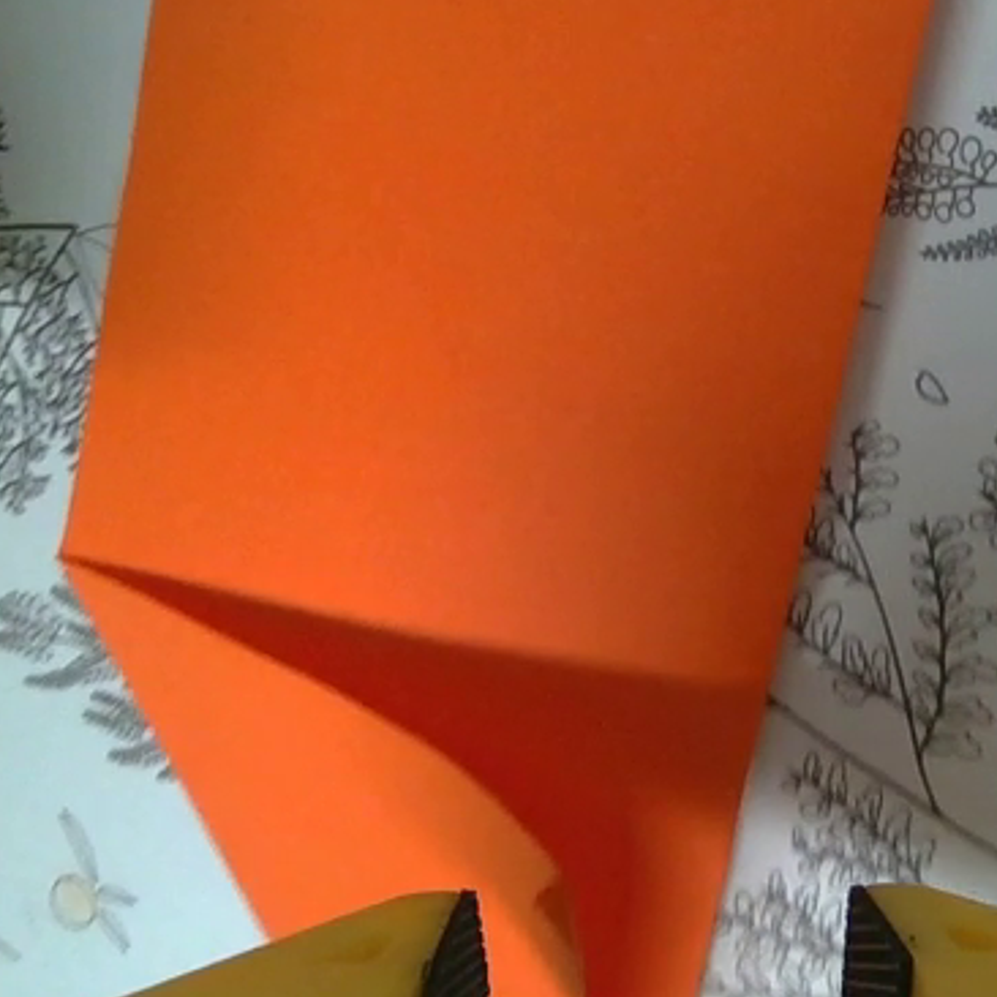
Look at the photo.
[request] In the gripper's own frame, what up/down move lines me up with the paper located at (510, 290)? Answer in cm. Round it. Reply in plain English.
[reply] The gripper should go 4 cm up.
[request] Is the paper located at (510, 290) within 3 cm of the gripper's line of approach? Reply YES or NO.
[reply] NO
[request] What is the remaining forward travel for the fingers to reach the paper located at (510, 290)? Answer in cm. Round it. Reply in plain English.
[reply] Approximately 6 cm.
